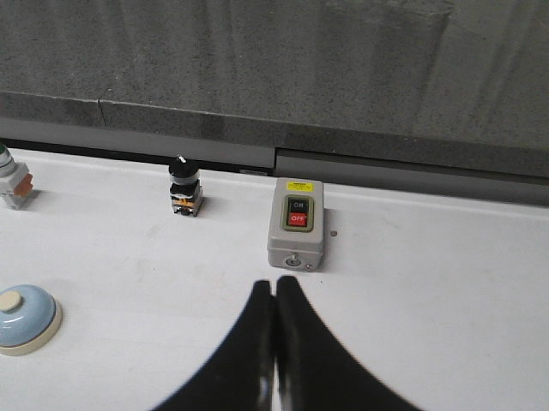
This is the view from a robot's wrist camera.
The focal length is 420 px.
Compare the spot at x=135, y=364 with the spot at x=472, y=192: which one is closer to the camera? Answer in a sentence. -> The closer one is the spot at x=135, y=364.
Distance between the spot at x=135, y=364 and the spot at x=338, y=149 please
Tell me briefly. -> About 13.0 inches.
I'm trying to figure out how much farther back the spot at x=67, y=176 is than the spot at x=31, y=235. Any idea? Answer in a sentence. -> That's about 2.9 inches.
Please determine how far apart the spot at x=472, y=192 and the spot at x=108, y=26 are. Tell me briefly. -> Roughly 24.0 inches.
